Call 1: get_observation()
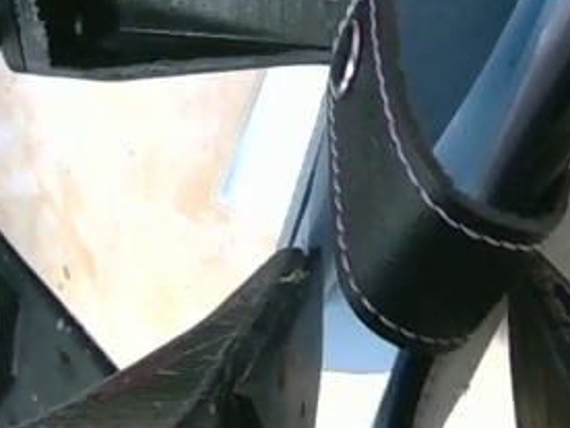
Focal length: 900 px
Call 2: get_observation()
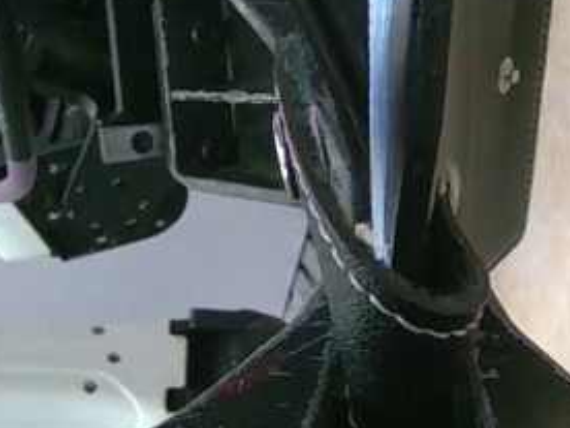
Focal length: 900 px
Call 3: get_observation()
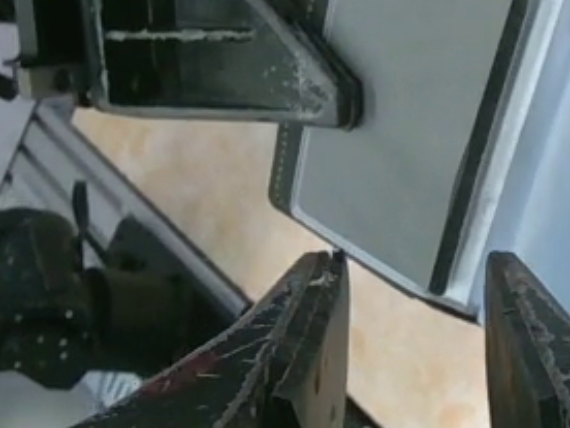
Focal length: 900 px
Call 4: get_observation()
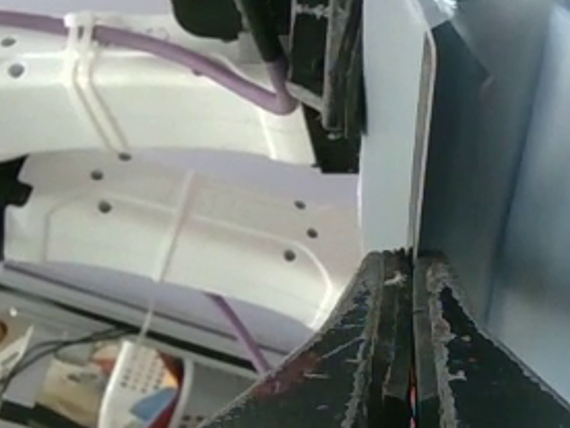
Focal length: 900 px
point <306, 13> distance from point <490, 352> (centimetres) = 17.6
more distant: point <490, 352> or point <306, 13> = point <306, 13>
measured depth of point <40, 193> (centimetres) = 48.0
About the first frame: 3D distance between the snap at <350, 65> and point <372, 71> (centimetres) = 0.6
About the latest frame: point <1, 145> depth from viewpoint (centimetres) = 44.0
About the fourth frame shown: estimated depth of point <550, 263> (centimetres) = 13.8
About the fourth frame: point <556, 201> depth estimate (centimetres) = 12.9
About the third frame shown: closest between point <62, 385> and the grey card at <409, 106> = grey card at <409, 106>
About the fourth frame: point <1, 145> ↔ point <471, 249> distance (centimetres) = 33.9
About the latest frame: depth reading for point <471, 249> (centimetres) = 14.4
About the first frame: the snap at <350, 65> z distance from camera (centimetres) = 11.8
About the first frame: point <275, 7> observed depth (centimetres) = 18.0
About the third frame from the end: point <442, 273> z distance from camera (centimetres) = 9.8
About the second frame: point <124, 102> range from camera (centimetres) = 24.6
